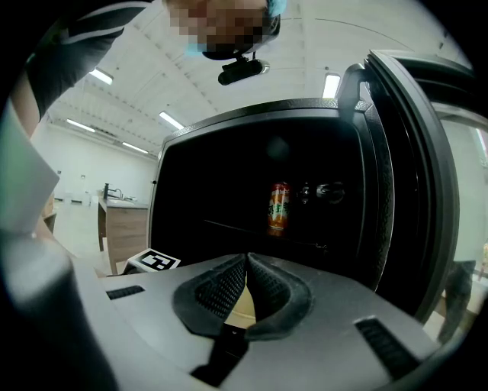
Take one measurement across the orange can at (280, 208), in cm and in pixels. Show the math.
Real size ~ 4.9 cm
Edge pixels: (268, 207), (287, 209)
Size in pixels = sqrt((287 - 268)**2 + (209 - 207)**2) = 19 px
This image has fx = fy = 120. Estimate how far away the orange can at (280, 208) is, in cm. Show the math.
Distance = focal length * real size / size in pixels = 120 * 4.9 / 19 = 30.9 cm
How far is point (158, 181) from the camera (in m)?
0.217
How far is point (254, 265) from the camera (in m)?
0.089
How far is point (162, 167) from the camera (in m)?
0.221
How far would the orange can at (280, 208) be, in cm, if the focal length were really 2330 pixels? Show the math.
Distance = focal length * real size / size in pixels = 2330 * 4.9 / 19 = 600.9 cm
